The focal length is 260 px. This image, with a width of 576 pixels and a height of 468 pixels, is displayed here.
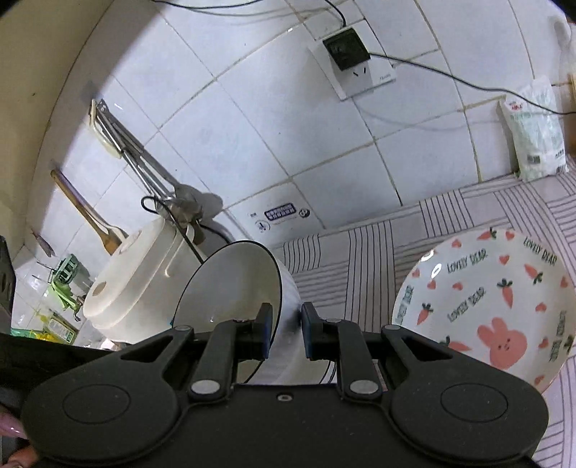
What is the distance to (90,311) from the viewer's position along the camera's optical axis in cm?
36.2

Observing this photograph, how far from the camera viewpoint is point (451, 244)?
0.859 ft

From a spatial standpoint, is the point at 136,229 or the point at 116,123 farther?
the point at 136,229

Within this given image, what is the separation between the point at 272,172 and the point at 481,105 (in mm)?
356

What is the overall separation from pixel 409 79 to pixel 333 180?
0.206 meters

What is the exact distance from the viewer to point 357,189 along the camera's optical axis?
426 millimetres

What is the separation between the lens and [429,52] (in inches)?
9.44

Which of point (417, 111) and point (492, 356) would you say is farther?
point (417, 111)

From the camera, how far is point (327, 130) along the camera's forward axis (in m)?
0.364

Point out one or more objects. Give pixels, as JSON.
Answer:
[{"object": "wall socket", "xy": [353, 68]}, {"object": "pink rabbit", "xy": [505, 346]}, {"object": "white bag", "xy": [536, 137]}]

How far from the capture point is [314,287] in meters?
0.416

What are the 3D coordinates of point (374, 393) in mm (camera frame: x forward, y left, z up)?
(54, -21, -34)

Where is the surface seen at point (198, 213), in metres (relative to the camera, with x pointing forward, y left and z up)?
(0.483, 0.158, 0.067)

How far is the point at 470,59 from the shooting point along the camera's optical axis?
224 mm

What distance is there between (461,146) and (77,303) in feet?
4.238

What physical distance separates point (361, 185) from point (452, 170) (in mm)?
158

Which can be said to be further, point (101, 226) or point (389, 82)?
point (101, 226)

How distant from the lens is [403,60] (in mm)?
260
